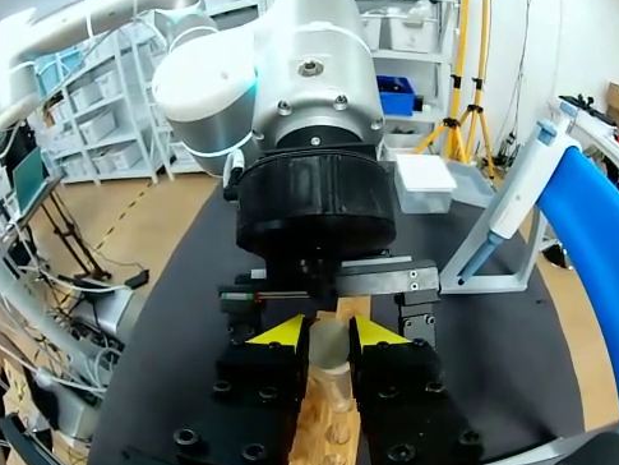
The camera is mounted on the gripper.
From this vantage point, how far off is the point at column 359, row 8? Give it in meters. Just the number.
1.41
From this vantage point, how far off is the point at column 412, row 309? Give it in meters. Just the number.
0.14
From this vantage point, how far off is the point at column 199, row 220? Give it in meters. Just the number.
0.56
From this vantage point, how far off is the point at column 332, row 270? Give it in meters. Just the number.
0.13
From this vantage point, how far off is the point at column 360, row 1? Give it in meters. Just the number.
1.37
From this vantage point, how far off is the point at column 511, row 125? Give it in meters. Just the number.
1.81
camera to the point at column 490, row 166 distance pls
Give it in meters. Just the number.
1.79
